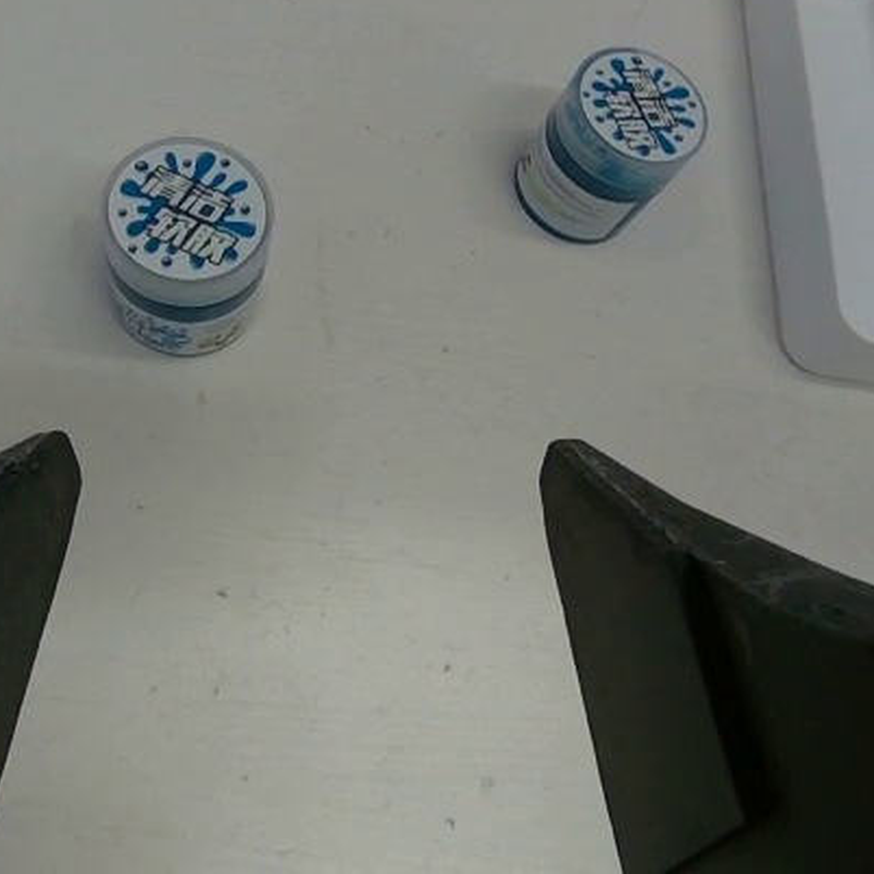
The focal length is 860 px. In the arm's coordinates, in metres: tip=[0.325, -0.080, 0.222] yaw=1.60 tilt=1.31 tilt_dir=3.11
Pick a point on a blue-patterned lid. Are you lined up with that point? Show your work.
Blue-patterned lid: at (190, 211)
Where the gripper would land if it went straight down: (216, 613)
Error right in the picture ≈ -0.024 m
Error up in the picture ≈ 0.134 m
Picture right, in the arm's axes = (cos(yaw), sin(yaw)) = (cos(1.60), sin(1.60)) = (-0.029, 1.000)
Picture up, in the arm's axes = (-sin(yaw), cos(yaw)) = (-1.000, -0.029)
Move = error right × picture right + error up × picture up = -0.024 × (-0.029, 1.000) + 0.134 × (-1.000, -0.029) = (-0.133, -0.028) m
Target = tip + move = (0.325, -0.080) + (-0.133, -0.028) = (0.192, -0.108) m
Distance to move = √((-0.133)² + (-0.028)²) = 0.136 m
Lined up (within 0.02 m)? 0.136 ≥ 0.02, so no
